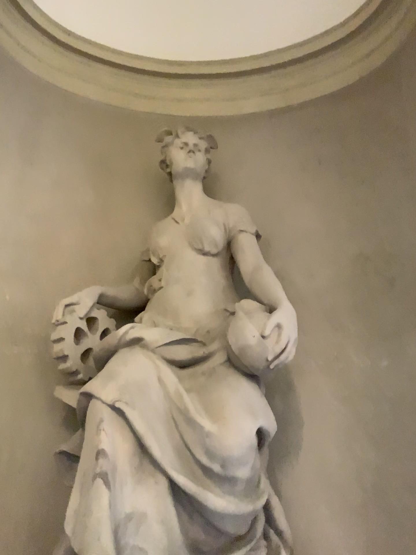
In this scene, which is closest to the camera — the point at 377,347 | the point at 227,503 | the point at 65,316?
the point at 227,503

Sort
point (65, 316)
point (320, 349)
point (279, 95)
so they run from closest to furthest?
point (65, 316) < point (320, 349) < point (279, 95)

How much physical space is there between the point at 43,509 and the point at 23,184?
7.48 feet

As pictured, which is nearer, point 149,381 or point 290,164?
point 149,381

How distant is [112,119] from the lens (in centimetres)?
407

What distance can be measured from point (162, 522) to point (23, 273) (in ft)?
6.75

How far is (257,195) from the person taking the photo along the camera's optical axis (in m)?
3.83

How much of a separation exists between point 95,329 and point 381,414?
1.86 m

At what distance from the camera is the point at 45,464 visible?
3.03 metres

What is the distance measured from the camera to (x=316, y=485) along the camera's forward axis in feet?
9.71

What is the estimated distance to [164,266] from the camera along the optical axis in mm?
3053

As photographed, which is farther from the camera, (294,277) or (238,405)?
(294,277)

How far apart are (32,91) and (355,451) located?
3.60 m

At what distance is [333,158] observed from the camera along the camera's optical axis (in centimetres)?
367

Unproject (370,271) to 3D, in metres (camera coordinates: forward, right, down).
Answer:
(3.19, 1.12, -0.03)

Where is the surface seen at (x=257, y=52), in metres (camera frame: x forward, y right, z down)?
(4.32, 0.46, -2.10)

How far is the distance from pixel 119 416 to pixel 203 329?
0.81 metres

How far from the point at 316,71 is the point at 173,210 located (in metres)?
1.80

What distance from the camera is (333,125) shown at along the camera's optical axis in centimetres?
376

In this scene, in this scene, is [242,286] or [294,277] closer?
[242,286]

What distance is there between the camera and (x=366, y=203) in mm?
3352

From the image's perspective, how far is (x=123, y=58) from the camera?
4156 millimetres

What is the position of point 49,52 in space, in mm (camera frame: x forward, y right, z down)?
(3924, -1352, -1903)
